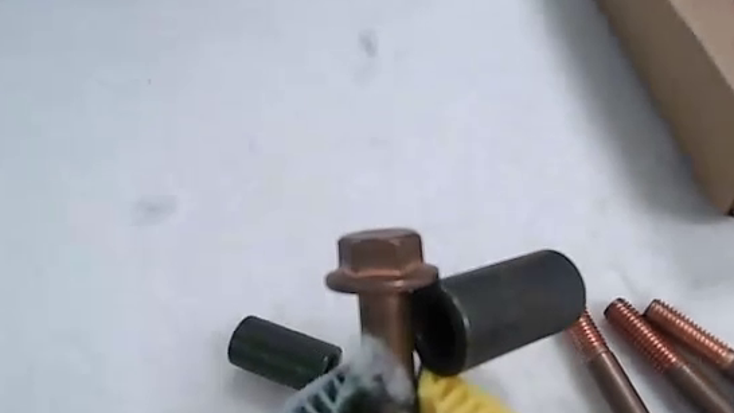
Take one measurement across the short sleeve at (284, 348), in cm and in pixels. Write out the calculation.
Real size ≈ 1.8 cm
Edges: (273, 381), (292, 329)
Apparent size = √((292 − 273)² + (381 − 329)²) = 55 px
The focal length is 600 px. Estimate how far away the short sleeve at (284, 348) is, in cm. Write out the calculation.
Depth = focal length × real size ÷ apparent size = 600 × 1.8 ÷ 55 = 19.6 cm
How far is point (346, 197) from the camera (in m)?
0.253
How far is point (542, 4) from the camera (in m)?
0.292
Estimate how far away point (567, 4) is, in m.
0.290
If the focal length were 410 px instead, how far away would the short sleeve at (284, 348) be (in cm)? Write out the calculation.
Depth = focal length × real size ÷ apparent size = 410 × 1.8 ÷ 55 = 13.4 cm
